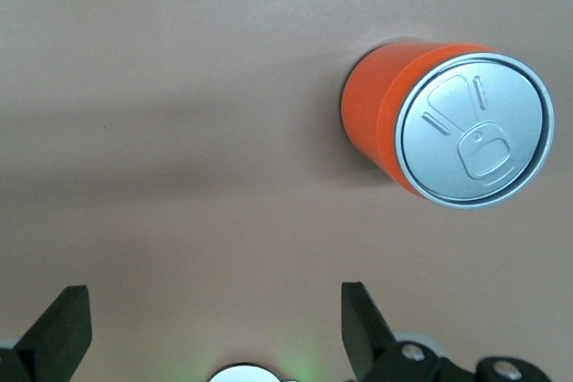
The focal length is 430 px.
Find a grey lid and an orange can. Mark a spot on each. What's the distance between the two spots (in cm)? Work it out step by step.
Grey lid: at (476, 120), depth ≈ 43.4 cm
Orange can: at (454, 118), depth ≈ 43.3 cm
Difference across the image ≈ 2.3 cm
Depth difference = 43.4 - 43.3 = 0.1 cm
Distance = √(difference across the image² + depth difference²) = √(2.3² + 0.1²) = 2.3 cm
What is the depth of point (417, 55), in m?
0.47
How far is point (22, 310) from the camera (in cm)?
71.1
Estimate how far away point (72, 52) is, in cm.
61.4
